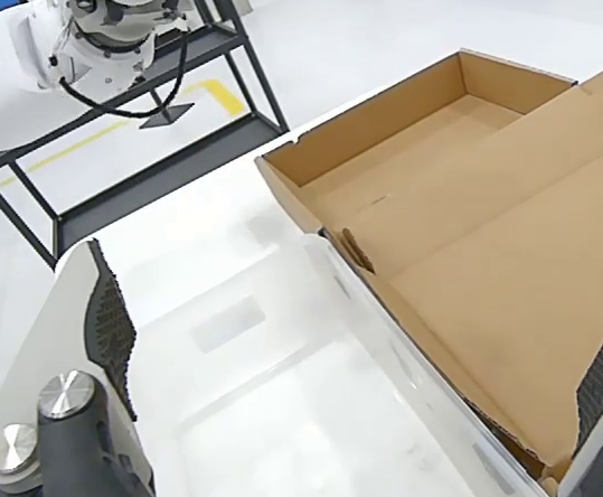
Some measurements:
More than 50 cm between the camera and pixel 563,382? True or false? false
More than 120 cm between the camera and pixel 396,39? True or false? true
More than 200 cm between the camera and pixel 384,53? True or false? true
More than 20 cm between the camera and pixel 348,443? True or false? true
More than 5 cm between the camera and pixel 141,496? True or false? true
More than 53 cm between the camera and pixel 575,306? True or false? false
